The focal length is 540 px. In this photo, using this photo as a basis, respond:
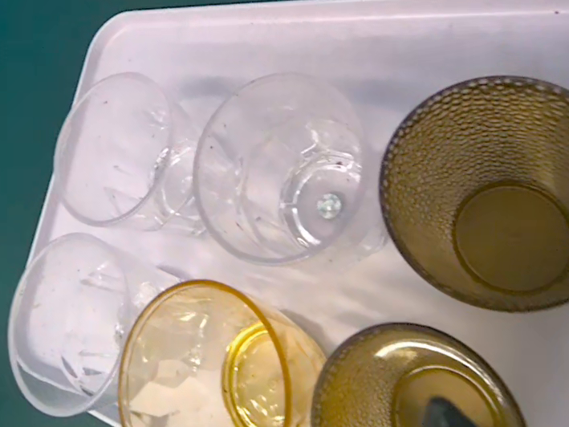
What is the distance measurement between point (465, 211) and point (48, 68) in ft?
1.152

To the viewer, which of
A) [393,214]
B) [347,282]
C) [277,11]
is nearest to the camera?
[393,214]

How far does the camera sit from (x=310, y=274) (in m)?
0.327

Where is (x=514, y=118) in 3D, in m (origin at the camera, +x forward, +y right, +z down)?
(0.234, 0.086, -0.037)

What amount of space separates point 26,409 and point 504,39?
0.378 m

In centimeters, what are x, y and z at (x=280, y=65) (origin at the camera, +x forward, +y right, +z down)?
(36.0, -0.4, -9.3)

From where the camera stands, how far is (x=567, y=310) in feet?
0.935

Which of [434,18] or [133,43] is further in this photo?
[133,43]

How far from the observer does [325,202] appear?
0.328 meters

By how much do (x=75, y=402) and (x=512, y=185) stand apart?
288 mm

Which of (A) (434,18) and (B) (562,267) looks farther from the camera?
(A) (434,18)

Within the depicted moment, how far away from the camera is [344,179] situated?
1.072ft

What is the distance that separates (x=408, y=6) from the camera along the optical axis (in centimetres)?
33.3

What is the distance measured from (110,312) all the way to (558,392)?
25.0 centimetres

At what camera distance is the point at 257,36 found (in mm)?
370

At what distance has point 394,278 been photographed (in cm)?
31.2

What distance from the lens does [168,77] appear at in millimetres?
392

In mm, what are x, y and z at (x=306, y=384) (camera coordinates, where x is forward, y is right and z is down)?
(241, 6, 64)

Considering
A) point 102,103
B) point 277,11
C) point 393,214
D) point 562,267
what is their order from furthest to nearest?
point 102,103 → point 277,11 → point 562,267 → point 393,214

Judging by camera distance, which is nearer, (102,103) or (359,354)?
(359,354)

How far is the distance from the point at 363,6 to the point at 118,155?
0.646 feet

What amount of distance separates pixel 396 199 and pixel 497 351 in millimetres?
102

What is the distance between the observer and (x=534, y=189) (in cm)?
29.1
